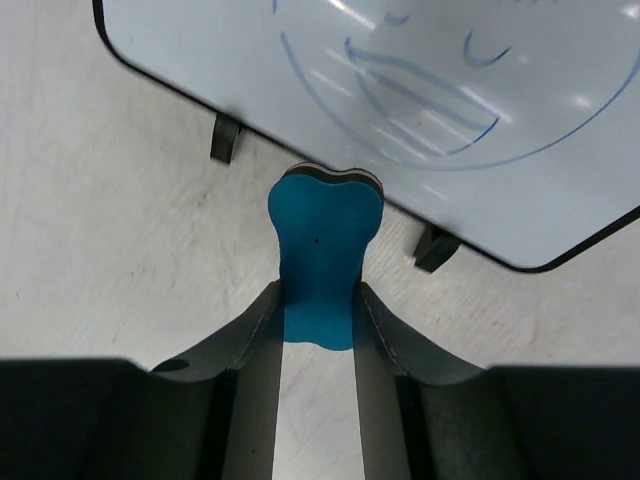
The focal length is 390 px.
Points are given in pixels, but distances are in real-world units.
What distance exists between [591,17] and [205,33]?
0.174m

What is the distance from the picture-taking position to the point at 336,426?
29.6 centimetres

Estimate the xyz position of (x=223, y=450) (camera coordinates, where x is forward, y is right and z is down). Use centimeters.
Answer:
(6.3, -1.6, 3.4)

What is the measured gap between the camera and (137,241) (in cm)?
27.2

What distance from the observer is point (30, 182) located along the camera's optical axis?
26.6 centimetres

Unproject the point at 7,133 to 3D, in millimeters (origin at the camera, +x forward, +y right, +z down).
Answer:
(260, -211, -75)

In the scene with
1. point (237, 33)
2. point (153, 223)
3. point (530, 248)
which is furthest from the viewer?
point (153, 223)

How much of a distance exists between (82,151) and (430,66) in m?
0.228

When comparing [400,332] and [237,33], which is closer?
[400,332]

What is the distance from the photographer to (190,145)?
10.18 inches

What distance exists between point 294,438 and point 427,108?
251 mm

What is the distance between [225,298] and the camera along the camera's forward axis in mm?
278

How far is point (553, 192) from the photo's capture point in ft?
0.687

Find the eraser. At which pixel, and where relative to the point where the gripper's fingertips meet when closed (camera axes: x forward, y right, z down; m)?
(322, 235), offset (-0.011, 0.002, -0.021)

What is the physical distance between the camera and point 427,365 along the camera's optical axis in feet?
0.233

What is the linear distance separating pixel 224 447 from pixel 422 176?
7.53 inches

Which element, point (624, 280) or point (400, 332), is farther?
point (624, 280)

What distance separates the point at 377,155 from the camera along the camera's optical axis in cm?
22.3
